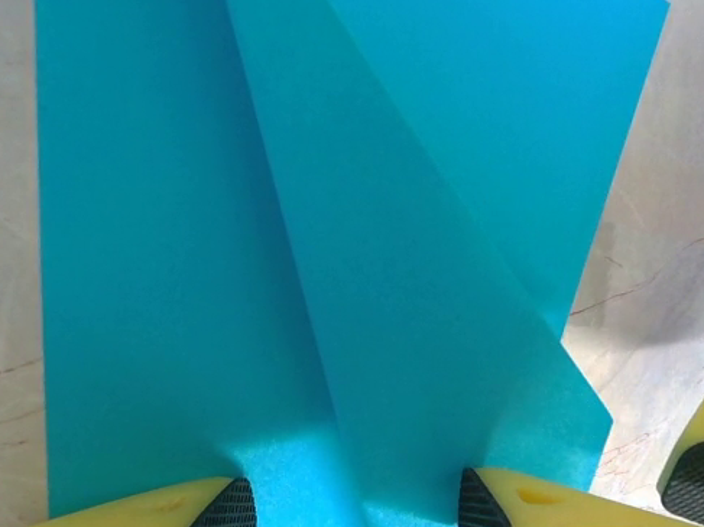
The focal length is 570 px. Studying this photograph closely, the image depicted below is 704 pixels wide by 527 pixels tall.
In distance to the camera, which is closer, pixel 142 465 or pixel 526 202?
pixel 142 465

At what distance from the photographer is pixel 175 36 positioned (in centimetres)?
6.3

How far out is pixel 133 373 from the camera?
7.3 cm

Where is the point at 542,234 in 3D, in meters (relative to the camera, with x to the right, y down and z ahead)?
(0.035, -0.005, 0.104)

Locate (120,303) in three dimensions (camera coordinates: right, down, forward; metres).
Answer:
(-0.029, 0.005, 0.069)

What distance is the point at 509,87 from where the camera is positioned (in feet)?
0.290

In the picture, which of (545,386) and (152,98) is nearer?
(152,98)

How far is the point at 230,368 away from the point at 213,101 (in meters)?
0.036

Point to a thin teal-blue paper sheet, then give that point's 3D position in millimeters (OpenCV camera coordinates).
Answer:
(164, 223), at (-23, -5, 69)

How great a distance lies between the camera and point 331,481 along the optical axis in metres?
0.093

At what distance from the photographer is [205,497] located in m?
0.076

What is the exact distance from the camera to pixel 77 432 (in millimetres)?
72

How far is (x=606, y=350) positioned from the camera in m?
0.134

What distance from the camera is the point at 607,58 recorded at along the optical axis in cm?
9.9

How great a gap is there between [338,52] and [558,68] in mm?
41

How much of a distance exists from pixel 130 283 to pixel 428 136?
0.046 metres

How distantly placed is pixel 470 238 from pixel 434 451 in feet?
0.122

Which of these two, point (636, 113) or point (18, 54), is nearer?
point (18, 54)
